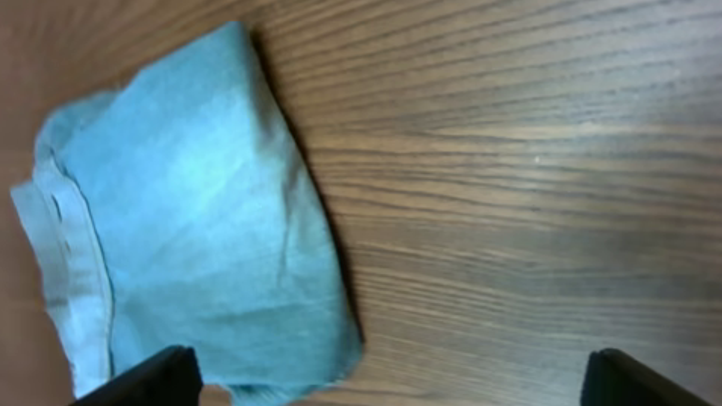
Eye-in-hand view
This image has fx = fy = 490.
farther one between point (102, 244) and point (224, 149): Point (102, 244)
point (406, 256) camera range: 30.3 centimetres
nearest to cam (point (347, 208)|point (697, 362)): Point (697, 362)
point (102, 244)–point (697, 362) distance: 42.6 centimetres
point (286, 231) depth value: 31.4 centimetres
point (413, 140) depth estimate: 28.6 centimetres
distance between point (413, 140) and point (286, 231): 9.9 centimetres
